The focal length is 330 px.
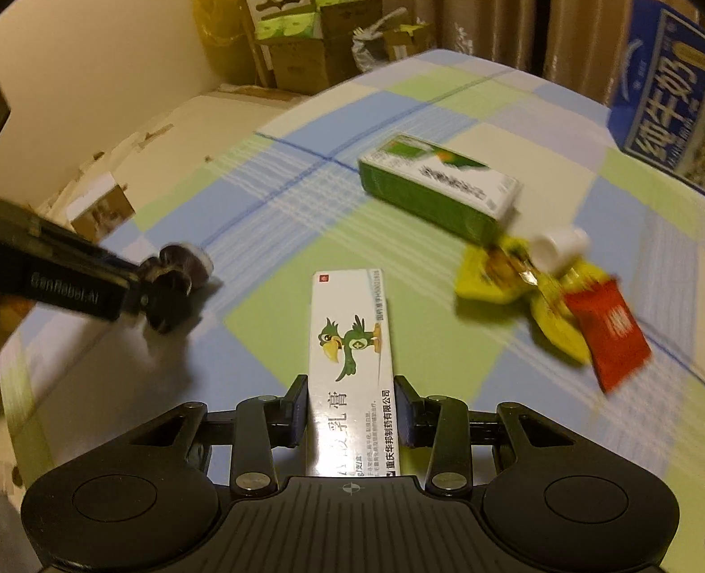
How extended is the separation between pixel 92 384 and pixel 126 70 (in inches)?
61.12

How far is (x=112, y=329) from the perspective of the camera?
0.206 metres

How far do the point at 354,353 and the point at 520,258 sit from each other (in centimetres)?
12.9

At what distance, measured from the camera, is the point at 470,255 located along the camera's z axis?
211 millimetres

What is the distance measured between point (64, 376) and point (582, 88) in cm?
166.3

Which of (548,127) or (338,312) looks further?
(548,127)

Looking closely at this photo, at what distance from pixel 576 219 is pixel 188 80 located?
1.686 meters

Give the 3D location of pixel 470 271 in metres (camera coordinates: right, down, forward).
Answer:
(0.071, -0.010, 0.194)

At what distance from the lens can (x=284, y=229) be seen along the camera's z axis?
0.819 feet

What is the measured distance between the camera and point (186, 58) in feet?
3.822

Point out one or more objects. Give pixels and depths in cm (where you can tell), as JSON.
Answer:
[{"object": "big blue printed milk carton", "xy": [661, 84]}, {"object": "green parrot drawing", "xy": [348, 346], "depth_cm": 14.1}]

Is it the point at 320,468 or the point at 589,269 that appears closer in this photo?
the point at 320,468

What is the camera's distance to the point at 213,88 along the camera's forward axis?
4.423ft

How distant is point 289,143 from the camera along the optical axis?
1.083 feet

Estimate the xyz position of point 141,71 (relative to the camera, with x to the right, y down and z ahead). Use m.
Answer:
(-0.941, -0.984, 1.059)

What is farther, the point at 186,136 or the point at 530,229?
the point at 186,136

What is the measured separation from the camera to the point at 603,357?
0.487 ft

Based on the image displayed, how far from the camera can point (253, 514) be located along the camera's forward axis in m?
0.046
